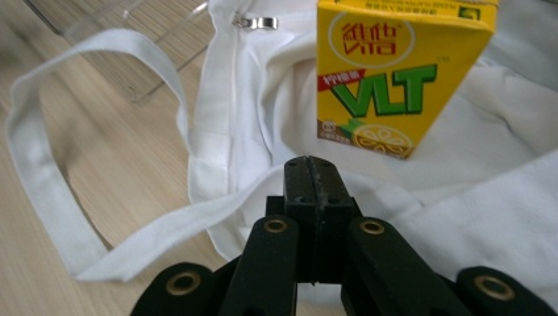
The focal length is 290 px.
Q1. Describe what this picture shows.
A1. A black gripper is in front of a yellow VLT lemon drink carton resting on white fabric with a strap, on a light wood-grain surface with a clear plastic item in the corner.

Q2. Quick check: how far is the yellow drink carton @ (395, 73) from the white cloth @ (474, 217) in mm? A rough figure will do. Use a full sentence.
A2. The distance from the yellow drink carton @ (395, 73) to the white cloth @ (474, 217) is 68 mm.

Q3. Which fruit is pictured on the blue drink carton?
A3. The carton is yellow; it shows a lemon.

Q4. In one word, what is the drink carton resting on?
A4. Cloth

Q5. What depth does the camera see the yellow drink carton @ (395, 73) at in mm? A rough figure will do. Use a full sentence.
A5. The yellow drink carton @ (395, 73) is at a depth of 127 mm.

